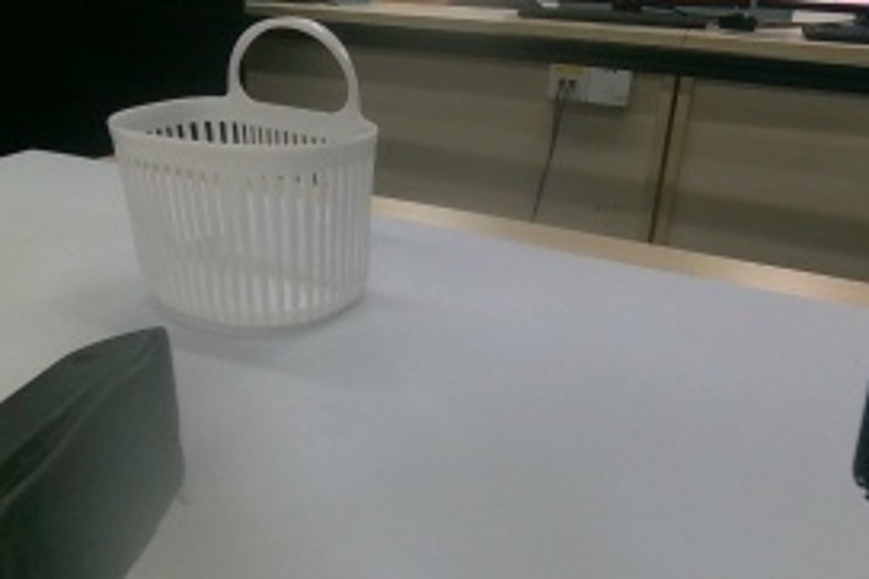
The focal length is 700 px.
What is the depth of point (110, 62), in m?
1.188
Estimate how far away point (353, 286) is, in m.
0.368
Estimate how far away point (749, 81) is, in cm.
132.0
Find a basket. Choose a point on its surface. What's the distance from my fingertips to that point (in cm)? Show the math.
Where the fingertips would meet: pixel (507, 343), depth ≈ 11.2 cm
Basket: pixel (244, 171), depth ≈ 30.7 cm
Ahead = object depth - fingertip depth = 30.7 - 11.2 = 19.5 cm
Right of the fingertips ≈ -10.1 cm
Down from the fingertips ≈ -6.5 cm
Straight-line distance = sqrt(ahead^2 + right^2 + down^2) = sqrt(19.5^2 + (-10.1)^2 + (-6.5)^2) = 22.9 cm
